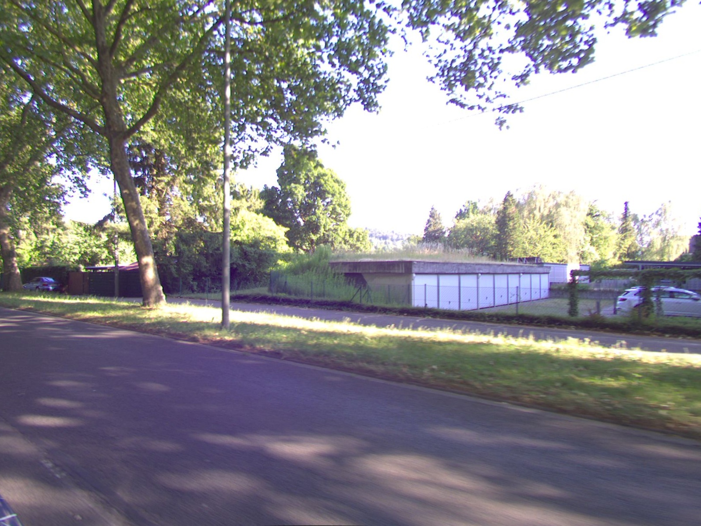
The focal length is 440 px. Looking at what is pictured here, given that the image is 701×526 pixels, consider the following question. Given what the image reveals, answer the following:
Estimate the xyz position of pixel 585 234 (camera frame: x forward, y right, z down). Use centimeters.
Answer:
(7538, 3876, -460)

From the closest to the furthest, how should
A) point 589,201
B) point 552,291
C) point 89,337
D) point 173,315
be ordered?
point 89,337 → point 173,315 → point 552,291 → point 589,201

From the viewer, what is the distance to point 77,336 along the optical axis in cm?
920

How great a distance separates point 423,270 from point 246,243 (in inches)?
530

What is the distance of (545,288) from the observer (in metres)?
39.6

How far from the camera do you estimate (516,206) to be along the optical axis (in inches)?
2987

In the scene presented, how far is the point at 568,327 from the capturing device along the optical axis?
493 inches

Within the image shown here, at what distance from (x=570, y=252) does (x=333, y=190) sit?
4329 cm

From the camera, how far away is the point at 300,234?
52.2 m

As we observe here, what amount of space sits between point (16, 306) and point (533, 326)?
18.2 meters

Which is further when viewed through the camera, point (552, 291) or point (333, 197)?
point (333, 197)

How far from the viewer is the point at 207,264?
1056 inches

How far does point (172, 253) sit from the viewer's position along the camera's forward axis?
24.6 metres

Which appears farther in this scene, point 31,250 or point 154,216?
point 31,250

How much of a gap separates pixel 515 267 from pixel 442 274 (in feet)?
38.0

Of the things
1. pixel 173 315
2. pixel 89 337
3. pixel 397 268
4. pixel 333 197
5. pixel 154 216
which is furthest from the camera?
pixel 333 197

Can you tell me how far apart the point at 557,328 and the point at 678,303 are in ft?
43.2

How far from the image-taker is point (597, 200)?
78.5 meters

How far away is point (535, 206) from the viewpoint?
6979 centimetres

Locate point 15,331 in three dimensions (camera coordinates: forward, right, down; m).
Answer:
(10.09, -8.15, 1.63)

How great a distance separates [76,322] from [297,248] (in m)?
34.6

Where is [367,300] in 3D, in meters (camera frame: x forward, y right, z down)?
(19.22, 0.72, 1.58)

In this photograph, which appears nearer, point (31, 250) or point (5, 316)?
point (5, 316)
